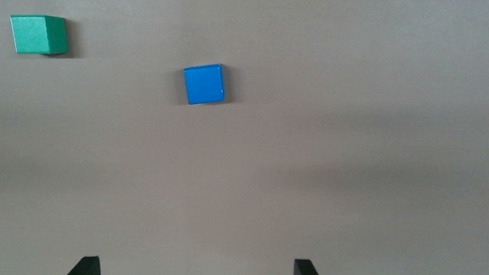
If this photo were rotated 90 degrees counterclockwise, would the green cube at (39, 34) be below or above the blue block at (204, 81)?
a) below b) above
Answer: a)
If the blue block at (204, 81) and the green cube at (39, 34) swapped places, which way would the blue block at (204, 81) have to move across the image, left or right?
a) left b) right
Answer: a)
